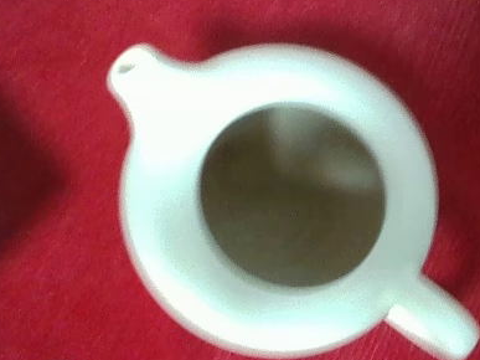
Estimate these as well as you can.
grip width for the pitcher: 81 mm
the pitcher distance from viewpoint: 183 mm
